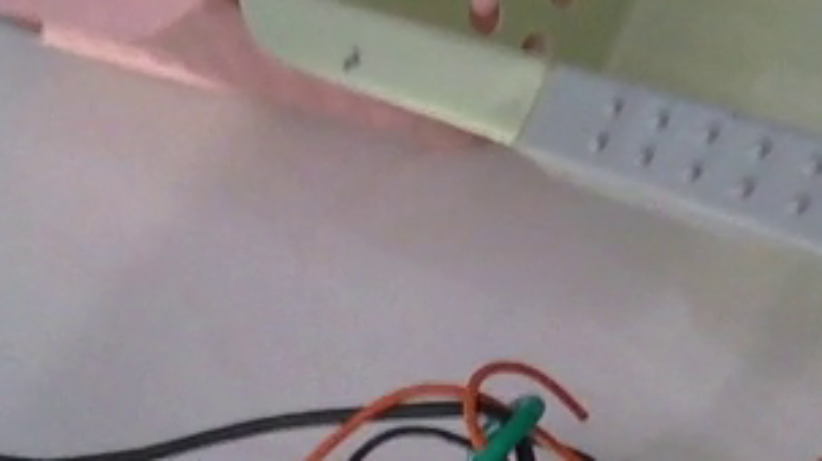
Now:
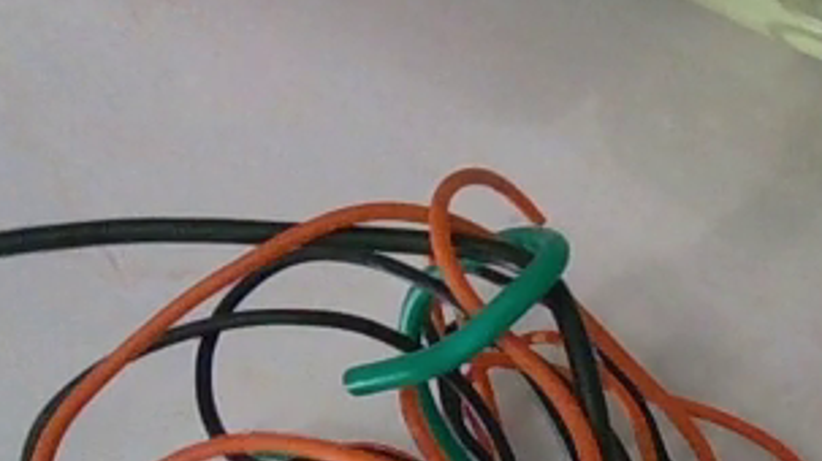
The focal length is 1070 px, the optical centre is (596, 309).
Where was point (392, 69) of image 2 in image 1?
[484, 286]
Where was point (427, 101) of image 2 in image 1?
[510, 308]
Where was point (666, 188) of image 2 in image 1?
[687, 358]
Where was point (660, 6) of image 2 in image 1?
[676, 219]
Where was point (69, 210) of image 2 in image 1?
[258, 414]
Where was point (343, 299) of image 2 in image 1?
out of view
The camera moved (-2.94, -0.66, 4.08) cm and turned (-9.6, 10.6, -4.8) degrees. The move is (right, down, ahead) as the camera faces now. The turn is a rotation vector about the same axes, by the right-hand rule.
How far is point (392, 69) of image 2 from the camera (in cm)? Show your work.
In image 1: (484, 286)
Lens distortion: small
Corrected for the turn = (484, 286) rotated by (9.6, -10.6, 4.8) degrees = (283, 81)
Shift in x = 283 − 392 = -109 px
Pixels from centre = 283 − 596 = -313 px
Depth = (focal length × move right − pixels from centre × move ahead) / shift = (1070 × (-2.94) − (-313) × 4.08) / (-109) = (-3145.8 − (-1277.04)) / (-109) = -1868.76 / (-109) = 17.1 cm
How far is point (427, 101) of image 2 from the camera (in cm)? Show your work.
In image 1: (510, 308)
Lens distortion: small
Corrected for the turn = (510, 308) rotated by (9.6, -10.6, 4.8) degrees = (310, 107)
Shift in x = 310 − 427 = -117 px
Pixels from centre = 310 − 596 = -286 px
Depth = (focal length × move right − pixels from centre × move ahead) / shift = (1070 × (-2.94) − (-286) × 4.08) / (-117) = (-3145.8 − (-1166.88)) / (-117) = -1978.92 / (-117) = 16.9 cm
